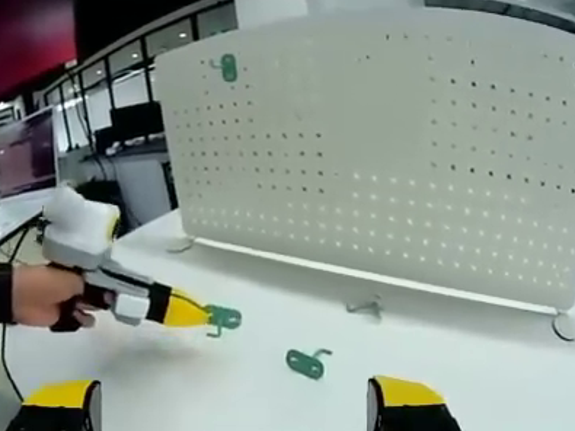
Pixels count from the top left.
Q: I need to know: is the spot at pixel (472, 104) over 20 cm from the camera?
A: yep
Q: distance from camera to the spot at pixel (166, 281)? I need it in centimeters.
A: Roughly 46.3 cm.
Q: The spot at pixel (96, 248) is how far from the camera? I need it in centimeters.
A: 24.0 cm.
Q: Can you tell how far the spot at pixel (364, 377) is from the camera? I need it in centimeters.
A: Roughly 27.6 cm from the viewpoint.
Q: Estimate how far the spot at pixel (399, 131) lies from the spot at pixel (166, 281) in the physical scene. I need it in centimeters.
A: About 41.0 cm apart.
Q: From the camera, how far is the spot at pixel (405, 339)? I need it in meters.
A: Looks like 0.322 m.
